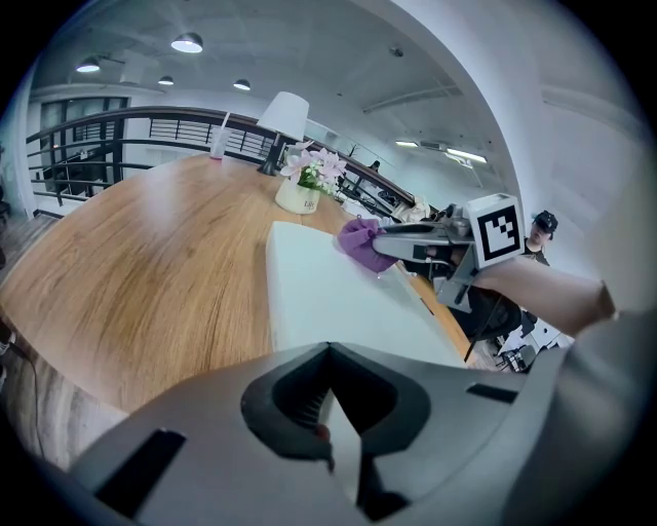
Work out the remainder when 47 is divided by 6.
The remainder is 5, since 6 times 7 is 42.

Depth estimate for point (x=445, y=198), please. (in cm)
Estimated at 392.2cm.

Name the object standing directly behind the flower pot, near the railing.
It is a table lamp with a white shade.

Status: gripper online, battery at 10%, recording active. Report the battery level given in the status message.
10%

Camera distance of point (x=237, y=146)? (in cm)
About 344.7cm from the camera.

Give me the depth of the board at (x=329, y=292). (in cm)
The board at (x=329, y=292) sits about 15.7cm away.

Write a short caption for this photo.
A gripper holds a purple cloth over a white surface on a wooden table, with a lamp and potted flowers nearby.

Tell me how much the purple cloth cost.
Can't tell from the photo.

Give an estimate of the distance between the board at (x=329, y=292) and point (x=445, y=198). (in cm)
Roughly 563.2cm.

